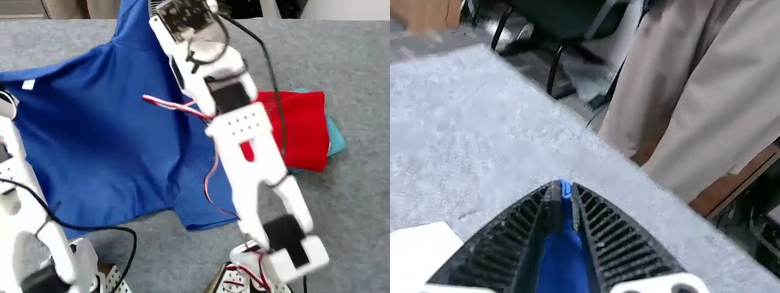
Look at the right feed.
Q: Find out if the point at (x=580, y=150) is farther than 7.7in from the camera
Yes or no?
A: yes
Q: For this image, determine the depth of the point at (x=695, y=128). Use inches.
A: approx. 24.4in
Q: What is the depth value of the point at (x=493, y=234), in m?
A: approx. 0.097m
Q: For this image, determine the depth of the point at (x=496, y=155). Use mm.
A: approx. 396mm
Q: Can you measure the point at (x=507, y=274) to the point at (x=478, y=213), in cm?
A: approx. 26.5cm
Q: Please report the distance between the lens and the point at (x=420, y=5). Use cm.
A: approx. 162.4cm
